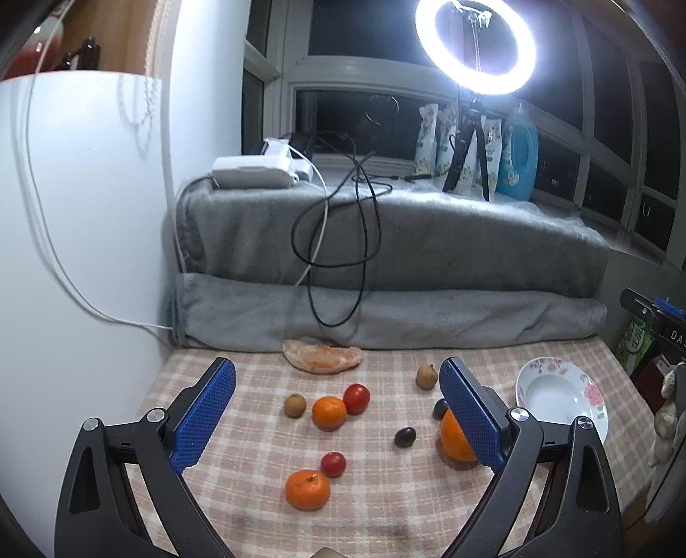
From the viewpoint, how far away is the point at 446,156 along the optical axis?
0.636 meters

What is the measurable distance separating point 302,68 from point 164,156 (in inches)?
32.27

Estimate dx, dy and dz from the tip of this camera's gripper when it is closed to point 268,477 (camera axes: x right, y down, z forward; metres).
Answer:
(-0.067, 0.152, 0.070)

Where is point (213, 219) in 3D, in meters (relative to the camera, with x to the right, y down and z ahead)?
(-0.173, -0.091, 0.331)

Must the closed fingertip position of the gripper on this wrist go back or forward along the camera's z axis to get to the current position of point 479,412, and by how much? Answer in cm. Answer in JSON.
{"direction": "back", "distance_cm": 6.1}

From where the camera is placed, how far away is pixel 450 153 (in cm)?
62.1

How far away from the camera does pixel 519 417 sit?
6.1 cm

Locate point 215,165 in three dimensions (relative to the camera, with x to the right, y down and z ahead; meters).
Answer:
(-0.182, -0.178, 0.333)

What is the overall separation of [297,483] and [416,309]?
268mm

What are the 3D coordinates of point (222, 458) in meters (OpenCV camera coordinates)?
(-0.119, 0.179, 0.211)

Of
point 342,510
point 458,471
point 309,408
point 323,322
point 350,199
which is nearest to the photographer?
point 342,510

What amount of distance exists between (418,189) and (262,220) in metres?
0.235

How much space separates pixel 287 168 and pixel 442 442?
398 mm

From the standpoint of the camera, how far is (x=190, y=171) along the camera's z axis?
0.358m

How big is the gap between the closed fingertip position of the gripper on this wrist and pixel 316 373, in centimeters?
21.5

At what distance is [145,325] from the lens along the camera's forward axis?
28.6 centimetres

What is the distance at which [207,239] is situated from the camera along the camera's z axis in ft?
1.129

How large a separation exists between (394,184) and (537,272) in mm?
300

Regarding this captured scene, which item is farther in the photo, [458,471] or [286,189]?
[286,189]

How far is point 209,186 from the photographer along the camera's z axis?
344 mm

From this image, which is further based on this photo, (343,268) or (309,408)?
(343,268)

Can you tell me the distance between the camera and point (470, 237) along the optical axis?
34.2cm

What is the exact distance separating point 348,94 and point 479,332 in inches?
39.47

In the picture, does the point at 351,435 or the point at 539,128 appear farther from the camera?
the point at 539,128

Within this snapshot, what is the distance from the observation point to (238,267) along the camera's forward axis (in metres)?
0.374

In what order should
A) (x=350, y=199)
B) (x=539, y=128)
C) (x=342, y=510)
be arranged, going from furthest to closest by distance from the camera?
(x=539, y=128) → (x=350, y=199) → (x=342, y=510)

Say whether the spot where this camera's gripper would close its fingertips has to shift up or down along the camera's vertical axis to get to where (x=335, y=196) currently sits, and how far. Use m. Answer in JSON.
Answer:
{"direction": "up", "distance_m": 0.149}
